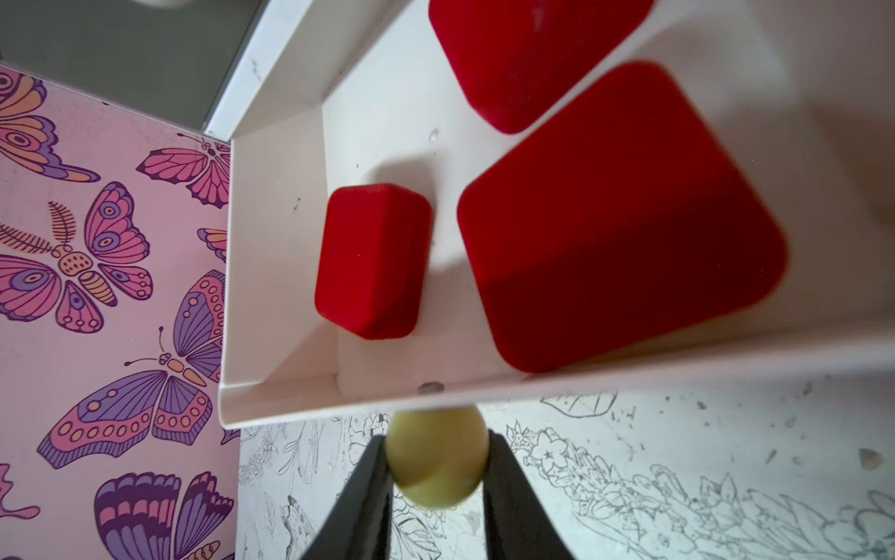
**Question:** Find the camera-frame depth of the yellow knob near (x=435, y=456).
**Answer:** About 2.9 inches from the camera.

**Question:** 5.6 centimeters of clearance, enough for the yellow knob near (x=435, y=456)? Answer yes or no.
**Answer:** Yes

